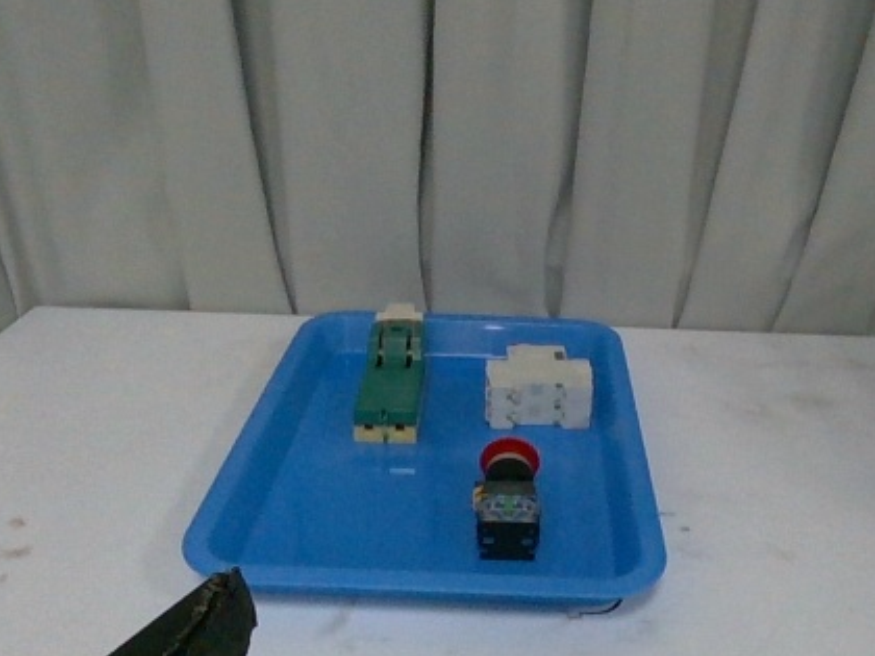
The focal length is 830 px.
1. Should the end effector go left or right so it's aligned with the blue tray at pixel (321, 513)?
The answer is left.
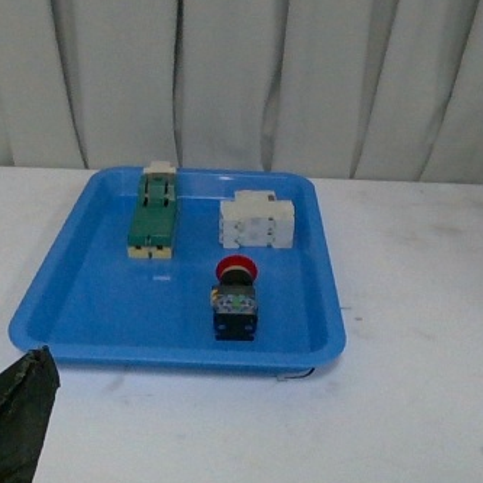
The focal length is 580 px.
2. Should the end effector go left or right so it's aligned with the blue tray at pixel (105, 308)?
The answer is left.
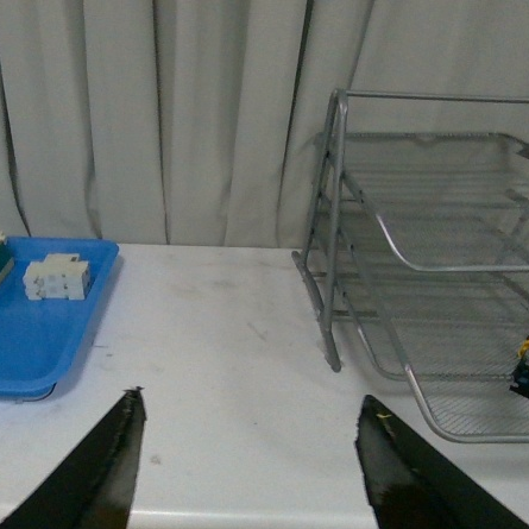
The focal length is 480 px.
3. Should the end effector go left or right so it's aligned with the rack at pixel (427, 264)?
The answer is right.
